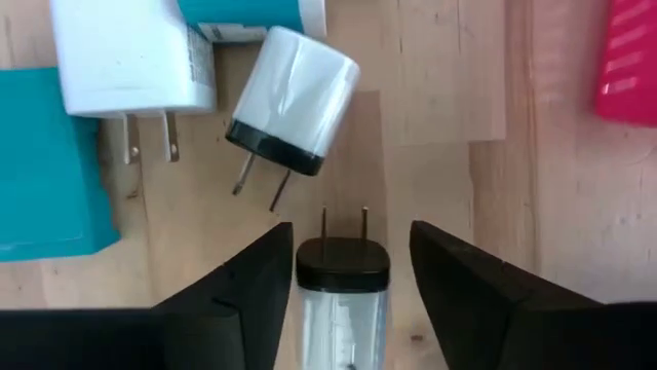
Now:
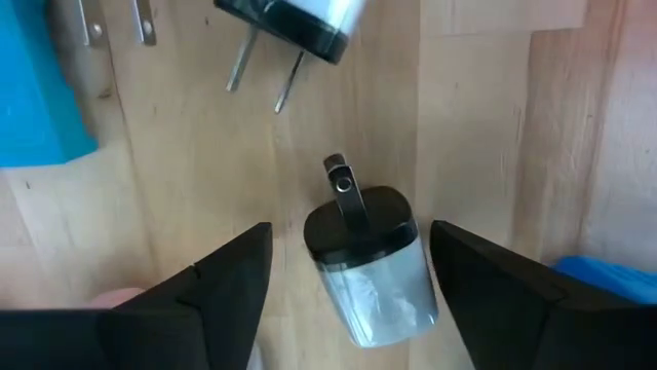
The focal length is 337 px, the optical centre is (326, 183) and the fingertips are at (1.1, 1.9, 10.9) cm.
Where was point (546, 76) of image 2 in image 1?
[485, 175]
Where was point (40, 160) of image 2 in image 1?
[71, 252]
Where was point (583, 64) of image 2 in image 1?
[512, 165]
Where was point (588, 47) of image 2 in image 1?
[514, 152]
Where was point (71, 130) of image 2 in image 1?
[102, 225]
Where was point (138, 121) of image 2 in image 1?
[157, 217]
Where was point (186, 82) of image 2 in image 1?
[199, 187]
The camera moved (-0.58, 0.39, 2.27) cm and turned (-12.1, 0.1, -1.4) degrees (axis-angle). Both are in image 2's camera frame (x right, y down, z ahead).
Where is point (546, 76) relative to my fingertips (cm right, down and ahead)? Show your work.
Same point in image 1: (485, 175)
Lens distortion: small
Without the rotation = (485, 175) rotated by (12.1, -0.1, 1.4) degrees = (490, 106)
Disparity in x = 490 - 546 = -56 px
Pixels from centre = 490 - 326 = 164 px
Depth = (focal length * move right - pixels from centre * move ahead) / disparity = (337 * (-0.58) - 164 * 2.27) / (-56) = (-195.46 - 372.28) / (-56) = -567.74 / (-56) = 10.1 cm
Right of the camera = (x - centre x) * depth / focal length = (546 - 326) * 10.1 / 337 = 6.6 cm
Down from the camera = (y - centre y) * depth / focal length = (76 - 183) * 10.1 / 337 = -3.2 cm
From the fingertips = (right, down, depth) - fingertips = (6.6, -3.2, 10.1) - (1.1, 1.9, 10.9) = (5.5, -5.1, -0.8) cm
Between the fingers? no
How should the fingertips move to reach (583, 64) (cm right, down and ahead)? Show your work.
Same point in image 1: (512, 165)
Lens distortion: small
Without the rotation = (512, 165) rotated by (12.1, -0.1, 1.4) degrees = (519, 97)
Disparity in x = 519 - 583 = -64 px
Pixels from centre = 519 - 326 = 193 px
Depth = (focal length * move right - pixels from centre * move ahead) / disparity = (337 * (-0.58) - 193 * 2.27) / (-64) = (-195.46 - 438.11) / (-64) = -633.57 / (-64) = 9.9 cm
Right of the camera: about 7.7 cm
Down from the camera: about -3.5 cm
From the fingertips = (right, down, depth) - fingertips = (7.7, -3.5, 9.9) - (1.1, 1.9, 10.9) = (6.6, -5.4, -1.0) cm
Between the fingers? no
